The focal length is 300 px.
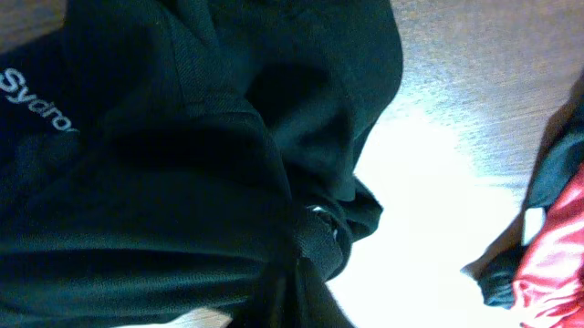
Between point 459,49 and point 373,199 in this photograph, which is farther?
point 373,199

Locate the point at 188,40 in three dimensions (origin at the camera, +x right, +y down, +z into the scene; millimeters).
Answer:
(-46, -56, 134)

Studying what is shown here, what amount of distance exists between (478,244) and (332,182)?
18.6 centimetres

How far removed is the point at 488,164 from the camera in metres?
0.23

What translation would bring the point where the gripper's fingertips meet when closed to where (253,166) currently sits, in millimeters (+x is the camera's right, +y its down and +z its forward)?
(-19, -33, 59)

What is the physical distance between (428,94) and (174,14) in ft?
0.52

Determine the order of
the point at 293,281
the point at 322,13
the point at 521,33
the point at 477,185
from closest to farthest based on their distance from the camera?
the point at 293,281
the point at 322,13
the point at 521,33
the point at 477,185

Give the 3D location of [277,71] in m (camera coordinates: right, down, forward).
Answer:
(-0.006, -0.048, 0.154)

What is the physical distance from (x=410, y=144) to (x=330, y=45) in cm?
10.5

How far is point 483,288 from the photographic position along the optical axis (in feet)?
0.92

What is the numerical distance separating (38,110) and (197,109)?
94 mm

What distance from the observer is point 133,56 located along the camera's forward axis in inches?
5.50

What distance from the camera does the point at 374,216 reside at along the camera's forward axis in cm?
21.6

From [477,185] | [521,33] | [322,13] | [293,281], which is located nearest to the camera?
[293,281]

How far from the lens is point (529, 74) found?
198 mm

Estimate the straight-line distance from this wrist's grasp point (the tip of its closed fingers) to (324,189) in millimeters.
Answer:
91

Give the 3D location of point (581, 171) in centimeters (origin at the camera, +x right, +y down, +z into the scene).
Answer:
(23.0, 0.7, 23.1)

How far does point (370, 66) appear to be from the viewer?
6.43 inches

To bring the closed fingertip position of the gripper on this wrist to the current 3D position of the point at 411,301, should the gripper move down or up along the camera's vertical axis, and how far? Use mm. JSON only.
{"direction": "down", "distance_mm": 106}

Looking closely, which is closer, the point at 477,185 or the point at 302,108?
the point at 302,108

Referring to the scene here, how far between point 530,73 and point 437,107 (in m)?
0.07

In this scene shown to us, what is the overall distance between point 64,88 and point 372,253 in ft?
0.82

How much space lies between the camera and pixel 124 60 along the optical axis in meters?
0.14

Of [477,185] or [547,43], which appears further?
[477,185]

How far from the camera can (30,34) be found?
0.15 meters

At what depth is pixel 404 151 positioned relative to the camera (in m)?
0.22

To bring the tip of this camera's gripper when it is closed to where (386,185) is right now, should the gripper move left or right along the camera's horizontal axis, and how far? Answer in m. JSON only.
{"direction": "right", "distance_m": 0.075}
